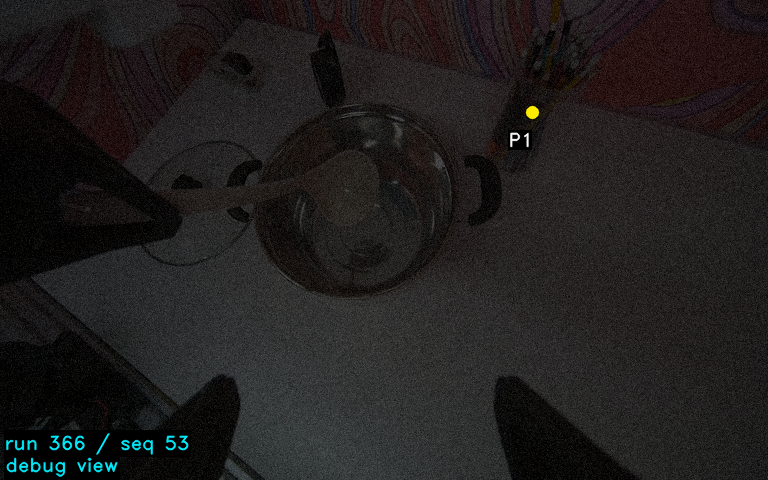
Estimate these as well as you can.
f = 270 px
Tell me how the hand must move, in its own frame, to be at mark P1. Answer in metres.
0.209m right, 0.070m up and 0.324m forward

